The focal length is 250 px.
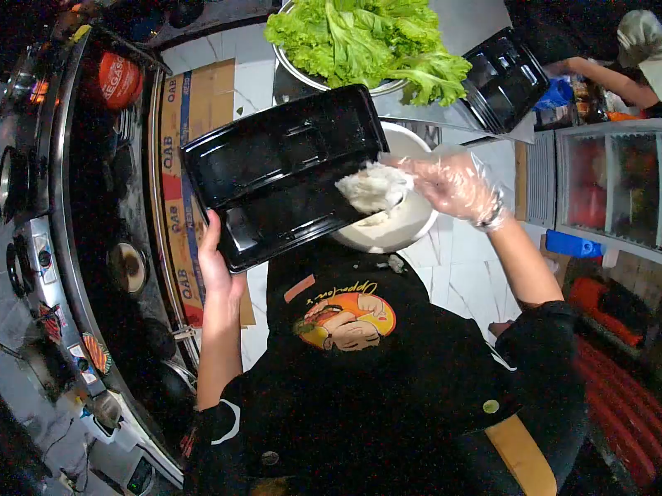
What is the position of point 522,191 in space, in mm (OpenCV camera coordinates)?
(1168, -347, 1204)

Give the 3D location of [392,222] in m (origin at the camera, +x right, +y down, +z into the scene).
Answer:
(0.167, -0.071, 0.681)

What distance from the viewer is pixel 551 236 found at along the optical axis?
1.203 metres

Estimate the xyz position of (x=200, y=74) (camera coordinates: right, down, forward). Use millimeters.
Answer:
(-729, -949, 1012)

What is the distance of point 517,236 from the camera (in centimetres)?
26.2

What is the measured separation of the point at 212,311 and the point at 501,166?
1610 mm

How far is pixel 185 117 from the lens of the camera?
1.083 m

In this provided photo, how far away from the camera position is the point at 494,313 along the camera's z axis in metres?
1.387

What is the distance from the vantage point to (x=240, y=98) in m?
1.099

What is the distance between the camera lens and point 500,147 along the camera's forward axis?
47.17 inches

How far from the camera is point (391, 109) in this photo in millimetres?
452

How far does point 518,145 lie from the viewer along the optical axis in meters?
1.139

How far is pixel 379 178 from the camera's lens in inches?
10.23

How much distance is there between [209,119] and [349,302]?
4.196ft
